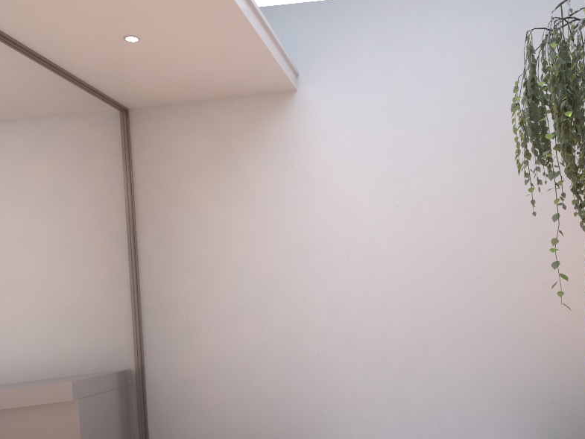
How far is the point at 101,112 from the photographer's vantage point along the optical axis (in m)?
4.29

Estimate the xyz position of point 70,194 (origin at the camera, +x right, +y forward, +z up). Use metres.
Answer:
(-1.16, 3.84, 0.13)

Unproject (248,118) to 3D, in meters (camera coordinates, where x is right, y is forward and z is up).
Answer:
(-0.28, 4.42, 0.67)

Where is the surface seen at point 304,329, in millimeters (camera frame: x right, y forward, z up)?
(88, 4149, -713)

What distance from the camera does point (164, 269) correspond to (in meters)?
4.41

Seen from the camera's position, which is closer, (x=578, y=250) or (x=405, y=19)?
(x=578, y=250)

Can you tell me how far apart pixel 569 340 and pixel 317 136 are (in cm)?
216

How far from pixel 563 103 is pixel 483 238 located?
2.22 m

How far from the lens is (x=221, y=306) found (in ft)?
14.1

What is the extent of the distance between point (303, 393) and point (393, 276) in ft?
3.07

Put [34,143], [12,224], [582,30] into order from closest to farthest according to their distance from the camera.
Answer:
[12,224] < [34,143] < [582,30]

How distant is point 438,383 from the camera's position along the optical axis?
154 inches

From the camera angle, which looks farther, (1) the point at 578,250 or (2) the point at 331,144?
(2) the point at 331,144

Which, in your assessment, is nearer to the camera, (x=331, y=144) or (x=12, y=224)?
(x=12, y=224)

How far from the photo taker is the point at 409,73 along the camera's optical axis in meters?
4.21

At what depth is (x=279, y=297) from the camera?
4215 millimetres

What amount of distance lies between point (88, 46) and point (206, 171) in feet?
3.54

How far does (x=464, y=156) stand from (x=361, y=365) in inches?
59.6

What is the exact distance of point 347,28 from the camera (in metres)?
4.35

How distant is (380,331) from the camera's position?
13.2 feet

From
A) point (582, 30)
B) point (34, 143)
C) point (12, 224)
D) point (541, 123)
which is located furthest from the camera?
point (582, 30)

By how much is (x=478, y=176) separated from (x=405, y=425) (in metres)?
1.68

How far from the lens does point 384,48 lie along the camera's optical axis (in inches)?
168
